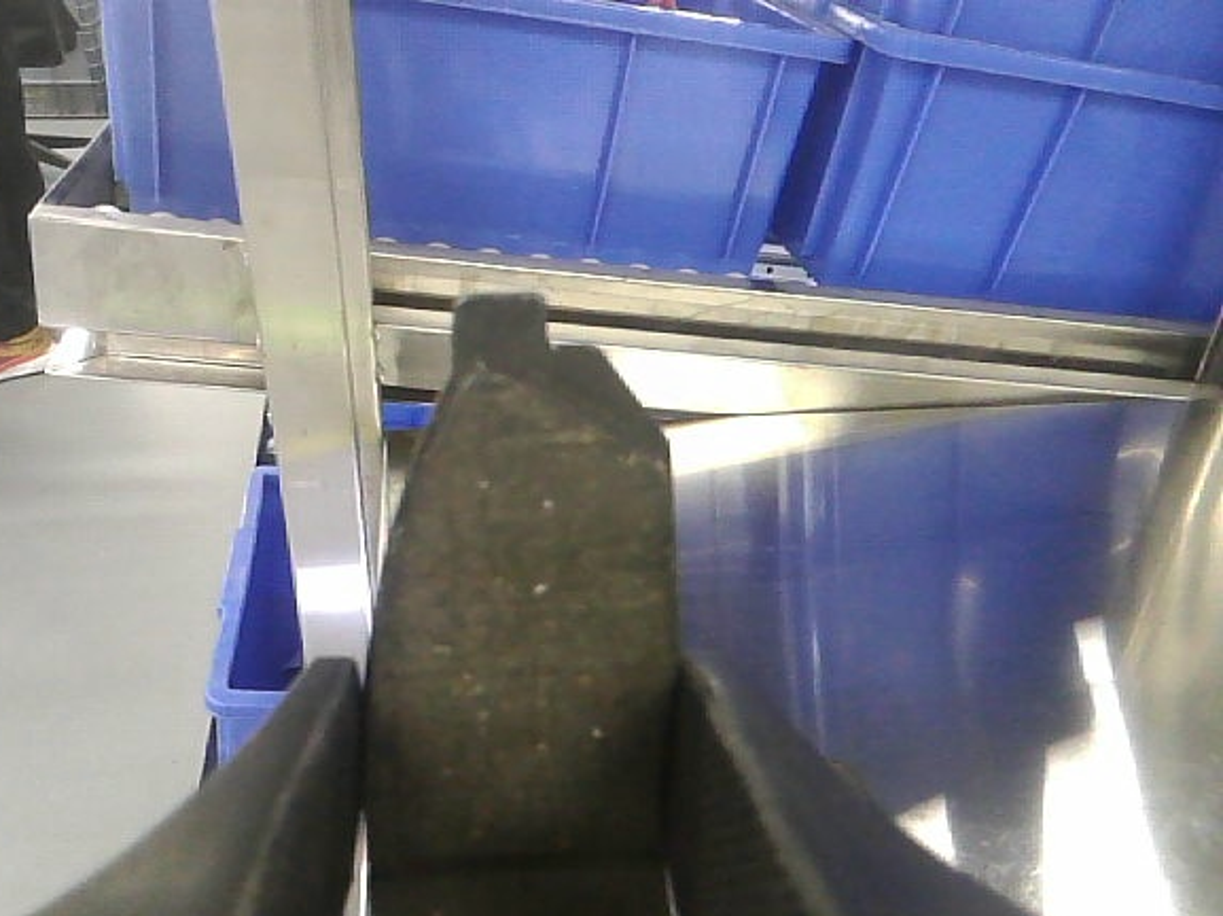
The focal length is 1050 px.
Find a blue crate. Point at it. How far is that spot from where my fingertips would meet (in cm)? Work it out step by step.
Where the fingertips would meet: at (527, 724), depth ≈ 12.0 cm
Blue crate: at (965, 168), depth ≈ 69.7 cm
Ahead = object depth - fingertip depth = 69.7 - 12.0 = 57.7 cm
Right of the fingertips ≈ 28.9 cm
Down from the fingertips ≈ -22.4 cm
Straight-line distance = √(ahead² + right² + down²) = √(57.7² + 28.9² + (-22.4)²) = 68.3 cm
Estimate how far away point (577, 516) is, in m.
0.106
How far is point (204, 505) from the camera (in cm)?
189.1
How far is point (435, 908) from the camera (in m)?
0.115
